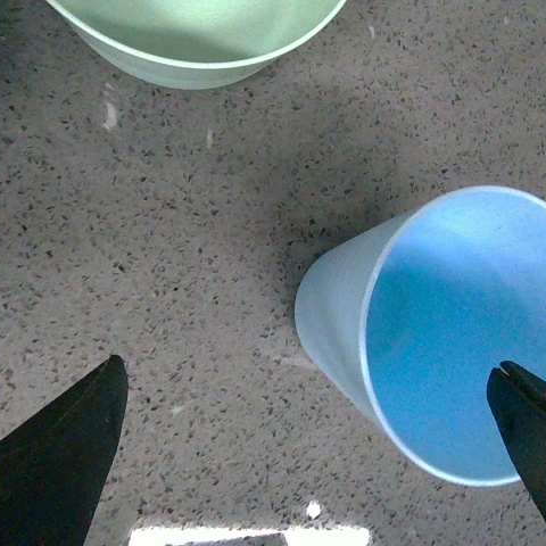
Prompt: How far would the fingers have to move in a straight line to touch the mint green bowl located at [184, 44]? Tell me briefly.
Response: About 14.3cm straight-line.

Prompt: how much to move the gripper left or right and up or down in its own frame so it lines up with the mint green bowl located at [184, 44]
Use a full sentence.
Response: It's 4.0cm to the left and 6.1cm up in the gripper's frame.

